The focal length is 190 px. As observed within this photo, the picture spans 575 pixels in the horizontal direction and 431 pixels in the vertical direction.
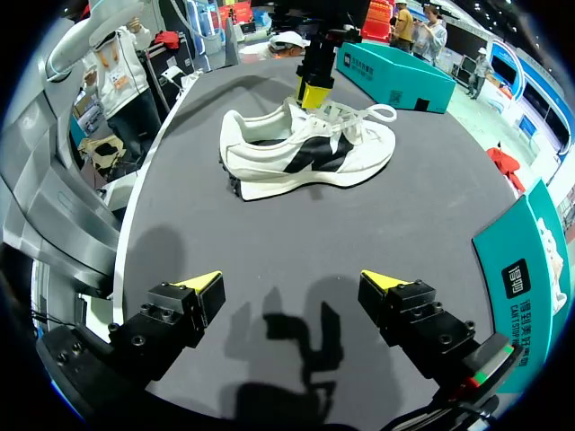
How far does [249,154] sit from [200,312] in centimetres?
18.7

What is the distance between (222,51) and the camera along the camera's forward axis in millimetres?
3007

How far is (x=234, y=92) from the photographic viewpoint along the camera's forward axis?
52.1 cm

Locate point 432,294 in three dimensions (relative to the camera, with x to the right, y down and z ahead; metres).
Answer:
(0.064, 0.039, 0.060)

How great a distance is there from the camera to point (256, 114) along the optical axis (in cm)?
42.6

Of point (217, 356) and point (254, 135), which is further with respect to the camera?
point (254, 135)

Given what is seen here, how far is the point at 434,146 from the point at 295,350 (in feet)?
1.617

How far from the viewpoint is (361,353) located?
0.536 ft

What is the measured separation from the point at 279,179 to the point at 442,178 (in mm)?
327

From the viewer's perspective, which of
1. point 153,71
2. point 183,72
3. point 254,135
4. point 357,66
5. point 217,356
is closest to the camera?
point 217,356

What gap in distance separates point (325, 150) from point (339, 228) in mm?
107

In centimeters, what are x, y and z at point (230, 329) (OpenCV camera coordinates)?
(-7.2, 14.9, 18.9)

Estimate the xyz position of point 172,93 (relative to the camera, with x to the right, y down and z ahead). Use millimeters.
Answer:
(-1209, -1169, 1426)

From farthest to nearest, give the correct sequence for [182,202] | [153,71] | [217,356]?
[153,71] → [182,202] → [217,356]

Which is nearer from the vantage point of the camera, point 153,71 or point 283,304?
point 283,304

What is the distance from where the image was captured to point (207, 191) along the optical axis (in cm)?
30.4

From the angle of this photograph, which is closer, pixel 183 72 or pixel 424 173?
pixel 424 173

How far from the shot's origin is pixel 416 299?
0.061m

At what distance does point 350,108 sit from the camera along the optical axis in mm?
239

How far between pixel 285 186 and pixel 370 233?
140 millimetres

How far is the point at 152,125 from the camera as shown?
0.975 metres

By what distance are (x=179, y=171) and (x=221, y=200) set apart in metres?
0.143

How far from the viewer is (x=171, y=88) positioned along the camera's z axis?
4.584 ft
